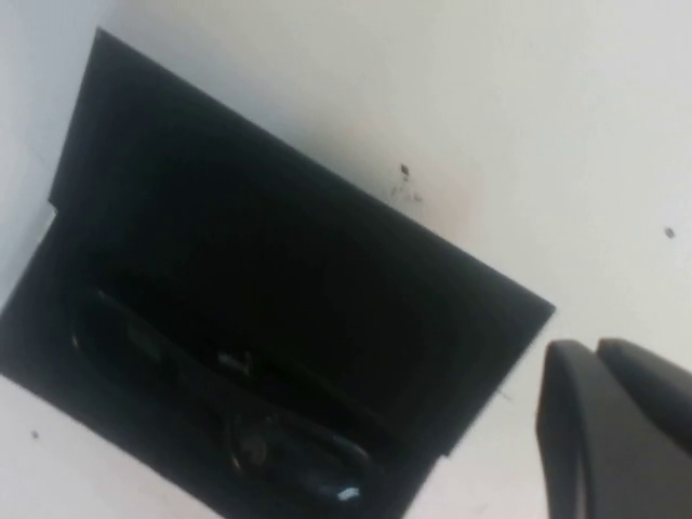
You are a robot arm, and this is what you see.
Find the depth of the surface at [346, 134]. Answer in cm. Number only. 27
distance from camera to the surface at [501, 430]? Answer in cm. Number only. 26
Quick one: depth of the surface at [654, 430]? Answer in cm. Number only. 8
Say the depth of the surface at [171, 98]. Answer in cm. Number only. 24
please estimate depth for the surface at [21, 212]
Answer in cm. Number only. 28
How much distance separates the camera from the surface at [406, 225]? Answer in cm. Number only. 22
